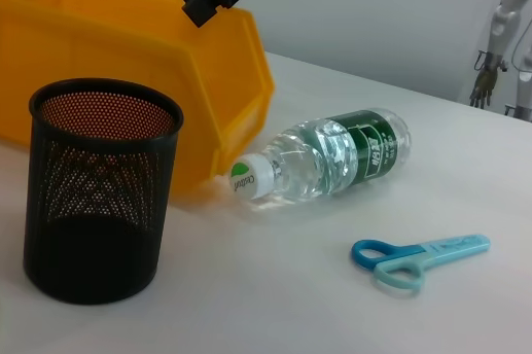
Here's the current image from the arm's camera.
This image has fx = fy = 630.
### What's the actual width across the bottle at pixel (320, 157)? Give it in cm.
Somewhere near 6 cm.

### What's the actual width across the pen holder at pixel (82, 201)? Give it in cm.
Somewhere near 7 cm.

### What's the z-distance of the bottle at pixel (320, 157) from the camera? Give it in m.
0.47 m or so.

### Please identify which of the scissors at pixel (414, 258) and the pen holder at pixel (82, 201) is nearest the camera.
The pen holder, it seems.

